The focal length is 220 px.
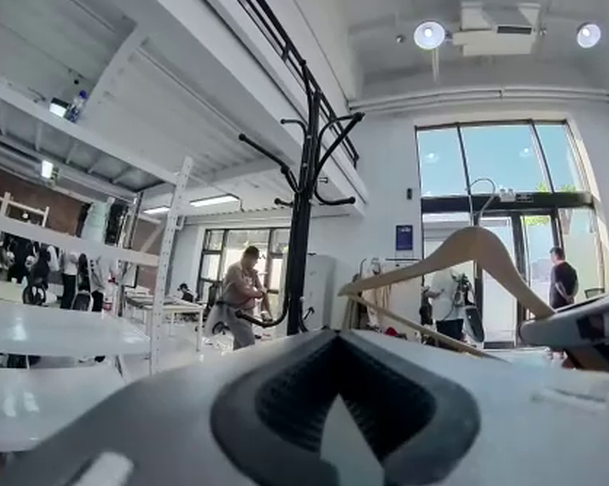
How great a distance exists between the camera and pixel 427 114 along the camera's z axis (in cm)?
340.7

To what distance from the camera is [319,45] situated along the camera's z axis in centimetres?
269.9

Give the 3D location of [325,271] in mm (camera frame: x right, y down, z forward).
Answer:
(333, 459, 3505)

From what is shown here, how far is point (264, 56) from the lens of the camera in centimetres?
122.8

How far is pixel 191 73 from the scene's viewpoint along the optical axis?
3.813 feet

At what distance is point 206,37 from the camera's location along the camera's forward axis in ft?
3.02

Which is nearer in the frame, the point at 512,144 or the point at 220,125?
the point at 220,125

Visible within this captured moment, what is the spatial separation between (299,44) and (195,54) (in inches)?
84.41

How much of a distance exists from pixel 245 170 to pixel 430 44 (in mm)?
3421

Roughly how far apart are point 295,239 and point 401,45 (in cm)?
480.5

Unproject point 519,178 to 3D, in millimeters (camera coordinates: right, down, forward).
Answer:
(3738, -1057, 2674)

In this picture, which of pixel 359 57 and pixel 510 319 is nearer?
pixel 510 319

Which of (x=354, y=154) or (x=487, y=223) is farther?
(x=354, y=154)

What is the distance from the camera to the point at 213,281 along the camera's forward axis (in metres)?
5.24

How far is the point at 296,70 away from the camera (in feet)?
6.87

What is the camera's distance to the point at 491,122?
297.0 cm

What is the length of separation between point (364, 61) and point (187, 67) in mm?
4091

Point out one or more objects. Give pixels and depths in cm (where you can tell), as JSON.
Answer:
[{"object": "rack", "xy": [300, 211], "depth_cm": 54.1}, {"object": "hanger", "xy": [468, 255]}]
